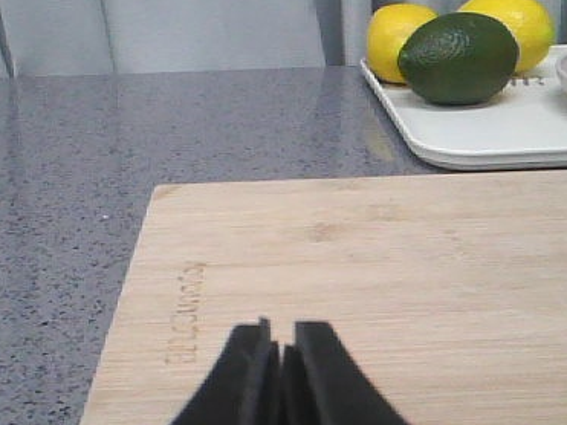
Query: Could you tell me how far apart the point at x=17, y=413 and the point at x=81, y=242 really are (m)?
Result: 0.127
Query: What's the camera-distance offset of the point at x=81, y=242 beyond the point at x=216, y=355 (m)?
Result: 0.119
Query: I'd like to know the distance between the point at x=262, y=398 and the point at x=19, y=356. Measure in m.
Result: 0.201
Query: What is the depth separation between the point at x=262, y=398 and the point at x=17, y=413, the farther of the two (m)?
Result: 0.145
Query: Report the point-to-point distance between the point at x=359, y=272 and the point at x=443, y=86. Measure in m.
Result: 0.267
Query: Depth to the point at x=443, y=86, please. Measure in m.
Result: 0.521
